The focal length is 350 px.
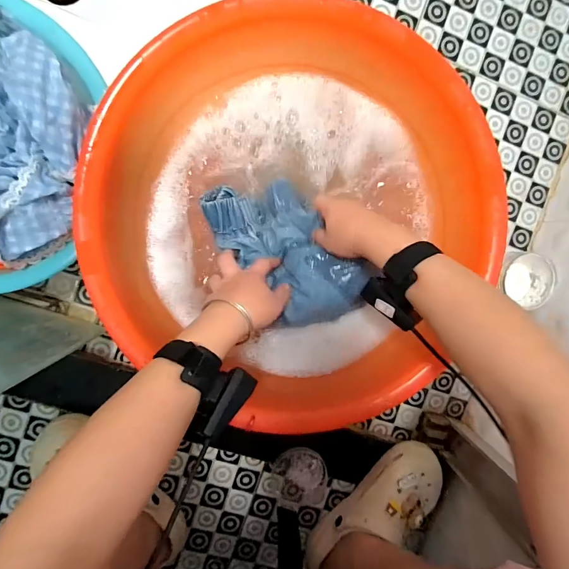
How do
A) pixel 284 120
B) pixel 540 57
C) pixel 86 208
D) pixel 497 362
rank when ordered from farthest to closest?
pixel 540 57, pixel 284 120, pixel 86 208, pixel 497 362

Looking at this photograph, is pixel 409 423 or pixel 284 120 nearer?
pixel 284 120

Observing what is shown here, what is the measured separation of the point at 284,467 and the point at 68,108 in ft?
1.70

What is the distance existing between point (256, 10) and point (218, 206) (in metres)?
0.21

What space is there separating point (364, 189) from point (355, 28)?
19.2 centimetres

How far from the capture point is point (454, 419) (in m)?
0.56

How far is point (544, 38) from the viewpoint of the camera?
51.1cm

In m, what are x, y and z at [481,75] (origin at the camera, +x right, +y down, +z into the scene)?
(0.301, -0.320, 0.517)

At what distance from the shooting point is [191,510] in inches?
21.05

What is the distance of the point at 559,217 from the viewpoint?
0.51 m

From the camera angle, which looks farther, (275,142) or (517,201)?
(517,201)

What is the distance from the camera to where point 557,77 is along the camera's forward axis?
0.52 m

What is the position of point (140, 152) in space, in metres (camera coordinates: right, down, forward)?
(-0.162, -0.151, 0.406)

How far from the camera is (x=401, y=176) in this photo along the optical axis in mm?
488

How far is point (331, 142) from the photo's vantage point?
1.557 ft

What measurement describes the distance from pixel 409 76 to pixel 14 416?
0.68m

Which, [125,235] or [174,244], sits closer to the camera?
[125,235]

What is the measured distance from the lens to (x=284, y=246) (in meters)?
0.47

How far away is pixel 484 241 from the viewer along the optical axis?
1.368 ft

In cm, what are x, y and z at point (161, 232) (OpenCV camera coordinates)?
(-15.8, -6.9, 46.7)

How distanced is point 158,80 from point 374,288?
0.32 metres

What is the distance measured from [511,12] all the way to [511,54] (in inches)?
2.35

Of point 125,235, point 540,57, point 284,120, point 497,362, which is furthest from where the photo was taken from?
point 540,57
